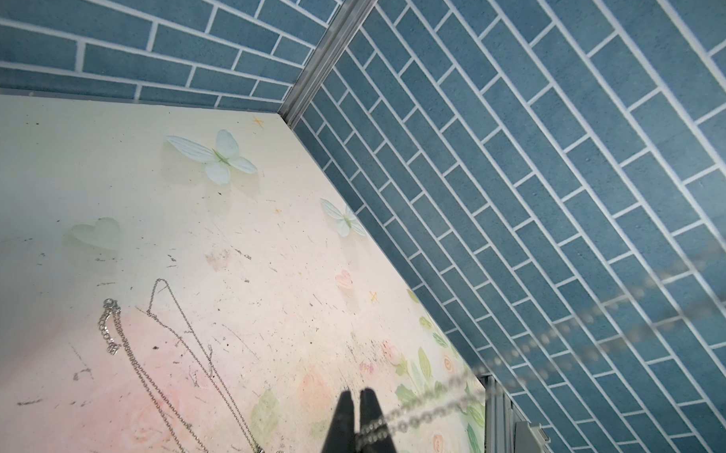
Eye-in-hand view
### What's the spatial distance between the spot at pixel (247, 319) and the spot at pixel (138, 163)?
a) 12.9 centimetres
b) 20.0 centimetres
b) 20.0 centimetres

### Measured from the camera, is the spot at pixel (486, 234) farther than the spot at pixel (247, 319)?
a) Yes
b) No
a) Yes

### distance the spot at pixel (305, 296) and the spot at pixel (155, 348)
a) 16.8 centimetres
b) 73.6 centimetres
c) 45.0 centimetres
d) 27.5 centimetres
a) 16.8 centimetres

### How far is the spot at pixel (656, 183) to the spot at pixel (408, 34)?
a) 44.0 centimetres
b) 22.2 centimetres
a) 44.0 centimetres

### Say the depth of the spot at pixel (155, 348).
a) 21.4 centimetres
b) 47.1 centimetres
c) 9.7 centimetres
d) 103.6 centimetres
a) 21.4 centimetres

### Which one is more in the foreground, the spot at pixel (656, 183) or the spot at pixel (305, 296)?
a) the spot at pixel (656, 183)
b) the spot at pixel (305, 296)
b) the spot at pixel (305, 296)

